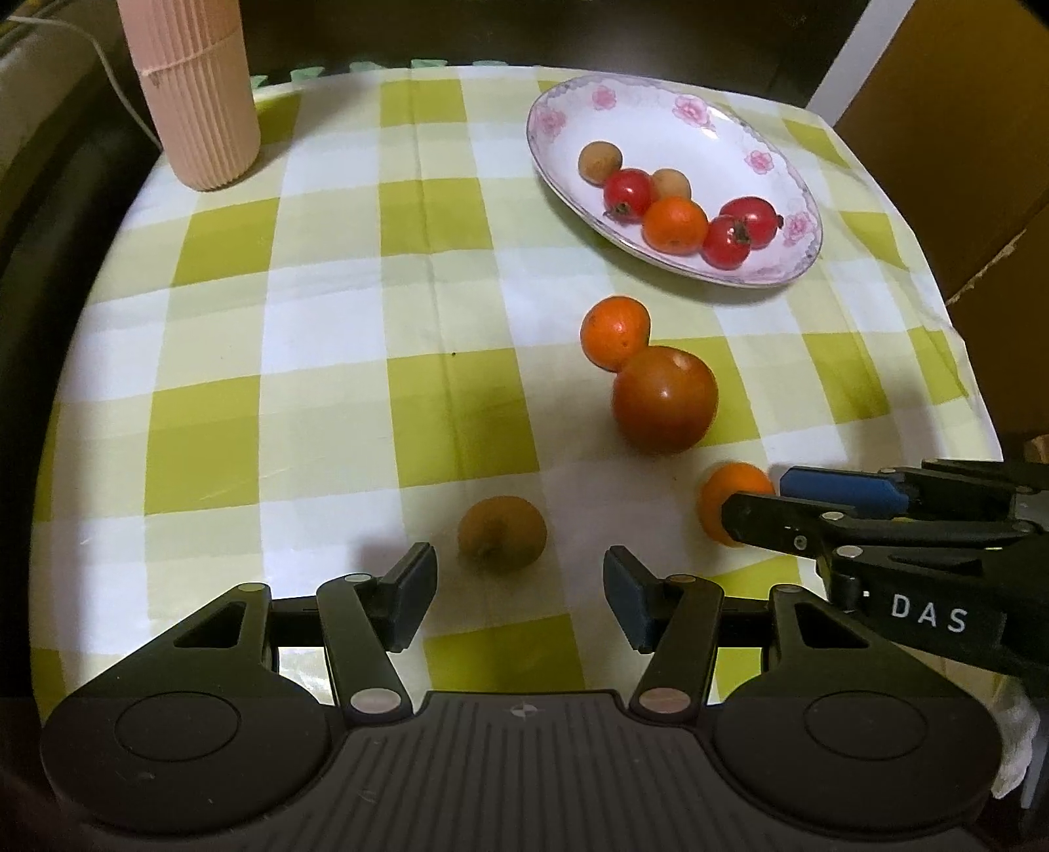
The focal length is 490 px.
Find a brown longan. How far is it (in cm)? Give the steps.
Pixel: (502, 531)
Endpoints: (457, 534), (547, 534)
Apparent size = 547 - 457 = 90 px
True size ~ 3.3 cm
Distance from the camera = focal length * true size / apparent size = 490 * 3.3 / 90 = 18.0 cm
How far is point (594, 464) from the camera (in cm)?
19.9
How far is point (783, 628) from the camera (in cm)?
7.4
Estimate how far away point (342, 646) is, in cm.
7.4
